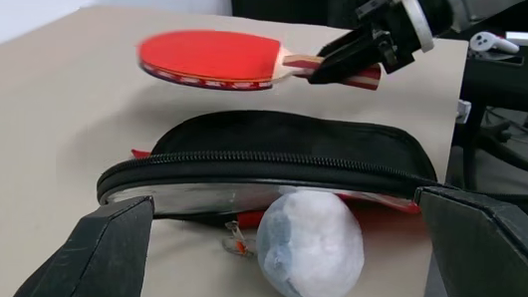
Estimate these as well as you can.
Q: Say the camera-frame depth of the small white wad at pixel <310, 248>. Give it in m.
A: Approx. 0.211 m.
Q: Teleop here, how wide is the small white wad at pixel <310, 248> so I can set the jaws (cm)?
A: Approx. 6.8 cm.
